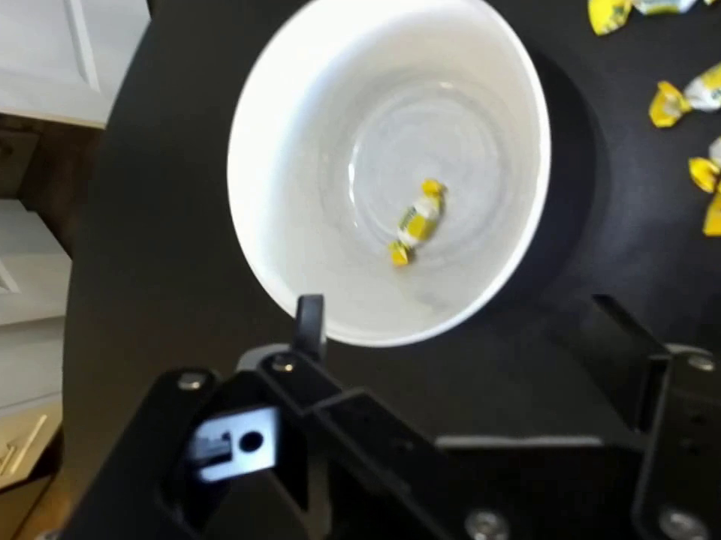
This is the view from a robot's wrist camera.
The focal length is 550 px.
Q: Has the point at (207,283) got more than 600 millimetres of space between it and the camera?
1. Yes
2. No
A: 2
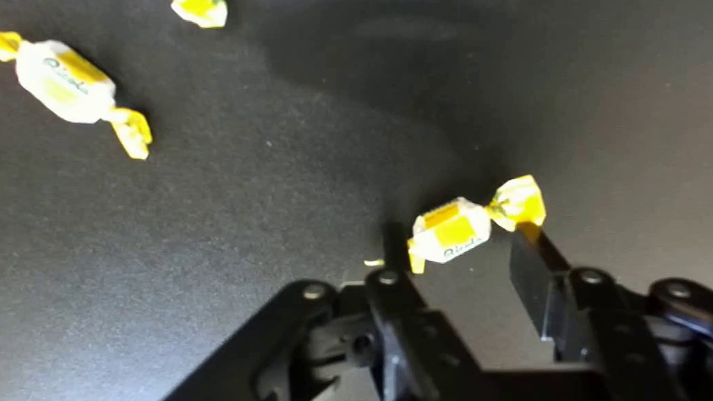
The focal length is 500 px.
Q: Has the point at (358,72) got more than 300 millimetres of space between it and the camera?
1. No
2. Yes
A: 1
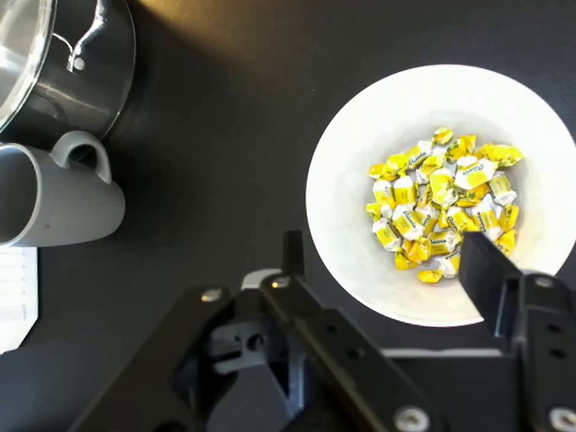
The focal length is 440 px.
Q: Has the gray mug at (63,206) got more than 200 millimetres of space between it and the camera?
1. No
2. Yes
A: 2
